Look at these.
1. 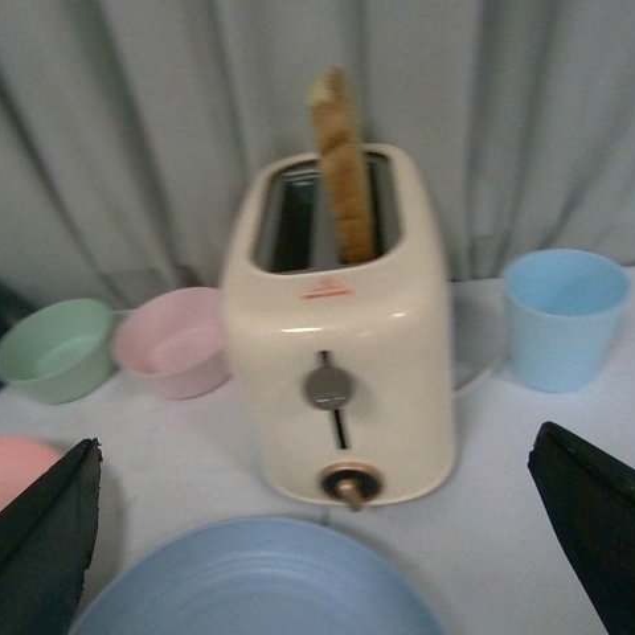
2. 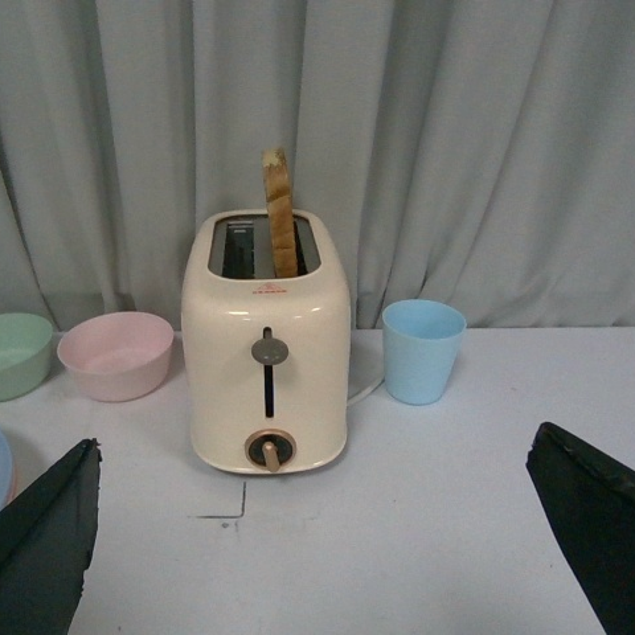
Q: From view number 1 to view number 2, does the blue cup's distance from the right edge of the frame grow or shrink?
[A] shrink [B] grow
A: B
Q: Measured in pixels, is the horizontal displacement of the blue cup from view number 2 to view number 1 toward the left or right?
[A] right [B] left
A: A
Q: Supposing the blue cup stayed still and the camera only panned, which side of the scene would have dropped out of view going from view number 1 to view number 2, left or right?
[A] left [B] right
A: A
